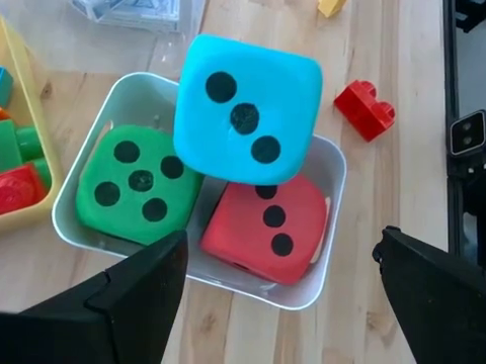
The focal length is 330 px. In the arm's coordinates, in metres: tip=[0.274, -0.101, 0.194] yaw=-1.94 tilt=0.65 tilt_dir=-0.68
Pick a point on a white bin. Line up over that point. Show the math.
White bin: pixel (289, 293)
Where the gripper would land: (222, 259)
Offset right in the picture ≈ 0.057 m
Offset up in the picture ≈ -0.025 m
Picture right, in the arm's axes = (cos(yaw), sin(yaw)) = (cos(-1.94), sin(-1.94)) = (-0.361, -0.933)
Picture up, in the arm's axes = (-sin(yaw), cos(yaw)) = (0.933, -0.361)
Move = offset right × picture right + offset up × picture up = 0.057 × (-0.361, -0.933) + (-0.025) × (0.933, -0.361) = (-0.044, -0.044) m
New position = tip + move = (0.274, -0.101) + (-0.044, -0.044) = (0.230, -0.145) m
Distance to move = √((-0.044)² + (-0.044)²) = 0.062 m
Lined up to begin with (within 0.02 m)? 0.062 ≥ 0.02, so no
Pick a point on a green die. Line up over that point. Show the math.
Green die: pixel (133, 187)
Where the gripper would land: (222, 259)
Offset right in the picture ≈ -0.066 m
Offset up in the picture ≈ 0.048 m
Picture right, in the arm's axes = (cos(yaw), sin(yaw)) = (cos(-1.94), sin(-1.94)) = (-0.361, -0.933)
Picture up, in the arm's axes = (-sin(yaw), cos(yaw)) = (0.933, -0.361)
Move = offset right × picture right + offset up × picture up = -0.066 × (-0.361, -0.933) + 0.048 × (0.933, -0.361) = (0.069, 0.044) m
New position = tip + move = (0.274, -0.101) + (0.069, 0.044) = (0.343, -0.057) m
Distance to move = √(0.069² + 0.044²) = 0.082 m
Lined up to begin with (within 0.02 m)? 0.082 ≥ 0.02, so no
